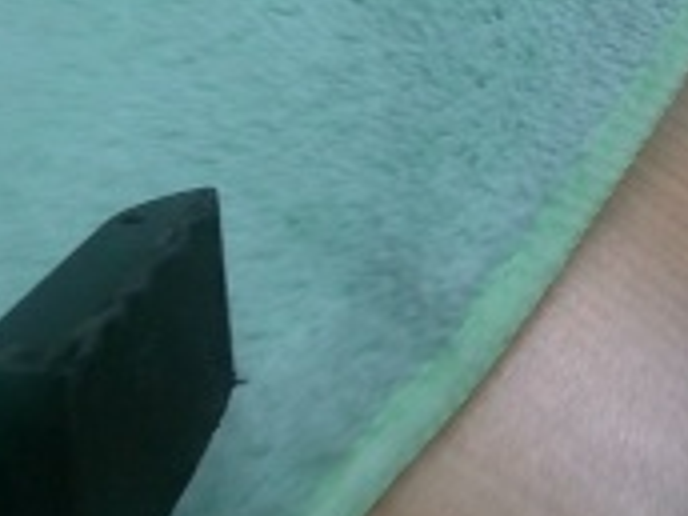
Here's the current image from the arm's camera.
What distance is point (18, 106) from the camera at? (in cm) Number only. 14.3
Kindly provide the distance between point (18, 106) and point (370, 286). (in cm) Number only. 6.4
How far away does point (370, 286) sit from the point where this was shot? (in cm) Number only. 12.5
checking depth order, point (226, 474) or point (174, 466) nearer the camera? point (174, 466)
If I'm looking through this camera, how far away is point (154, 362)? (in cm) Number only. 7.8
Where along the depth axis is point (238, 94), counting from the camera? (in cm) Number only. 13.8
